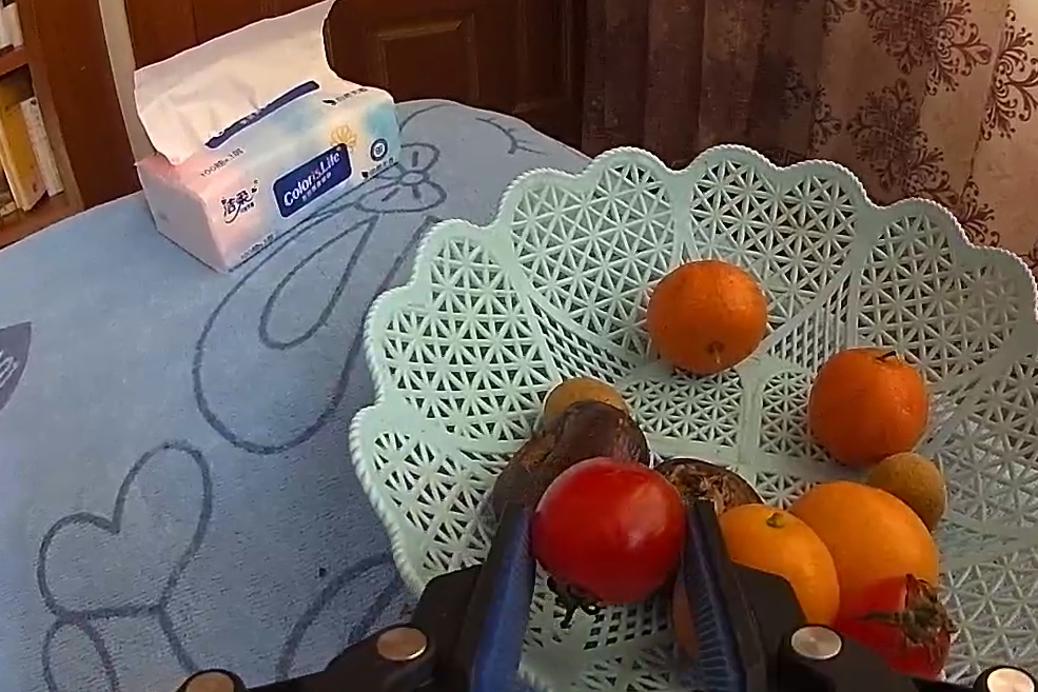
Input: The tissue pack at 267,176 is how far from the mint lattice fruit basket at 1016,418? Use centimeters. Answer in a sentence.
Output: The mint lattice fruit basket at 1016,418 and the tissue pack at 267,176 are 32.7 centimeters apart.
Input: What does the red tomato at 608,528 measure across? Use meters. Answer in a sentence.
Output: The breadth of the red tomato at 608,528 is about 0.027 meters.
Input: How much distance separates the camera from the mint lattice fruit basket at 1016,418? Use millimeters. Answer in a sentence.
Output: The distance from the camera to the mint lattice fruit basket at 1016,418 is 181 millimeters.
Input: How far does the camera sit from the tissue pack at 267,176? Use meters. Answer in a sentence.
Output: Along the camera's viewing axis, the tissue pack at 267,176 is 0.272 meters out.
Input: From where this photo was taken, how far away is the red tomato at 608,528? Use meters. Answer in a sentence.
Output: From the viewpoint of this photo, the red tomato at 608,528 is 0.110 meters away.
